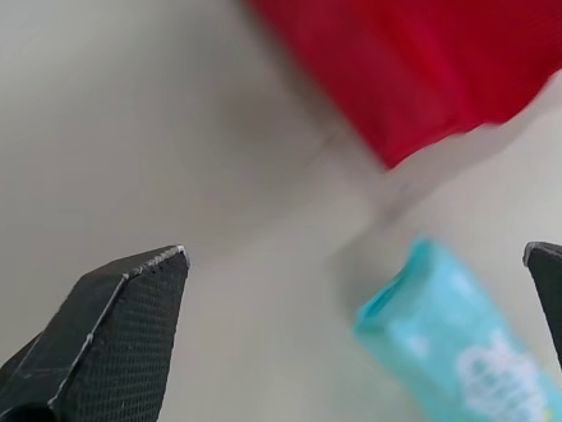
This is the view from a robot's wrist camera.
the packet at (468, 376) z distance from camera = 0.161 m.
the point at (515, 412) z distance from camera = 0.156 m.
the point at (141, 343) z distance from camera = 0.078 m.
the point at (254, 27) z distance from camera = 0.220 m.
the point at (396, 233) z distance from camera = 0.206 m.
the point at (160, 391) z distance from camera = 0.086 m.
